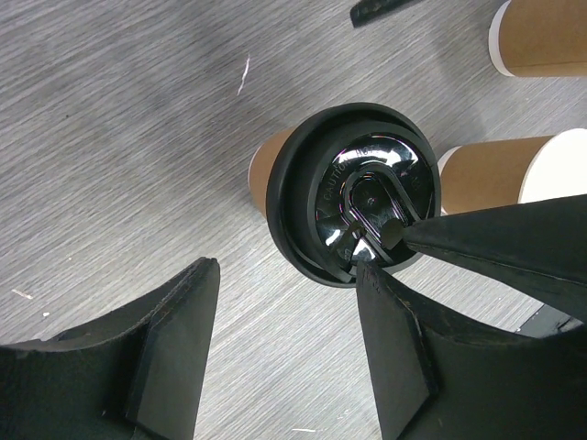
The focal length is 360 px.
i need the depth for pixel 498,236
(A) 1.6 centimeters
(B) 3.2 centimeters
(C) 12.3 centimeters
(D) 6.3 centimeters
(C)
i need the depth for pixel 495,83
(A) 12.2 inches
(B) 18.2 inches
(A)
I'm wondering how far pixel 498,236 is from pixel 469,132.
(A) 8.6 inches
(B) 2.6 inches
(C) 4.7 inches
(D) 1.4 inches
(A)
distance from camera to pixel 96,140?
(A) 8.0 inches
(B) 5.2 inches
(A)
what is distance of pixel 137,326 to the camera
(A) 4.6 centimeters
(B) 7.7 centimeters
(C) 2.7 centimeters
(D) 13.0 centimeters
(B)
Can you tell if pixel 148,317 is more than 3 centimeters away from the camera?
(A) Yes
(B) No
(A)
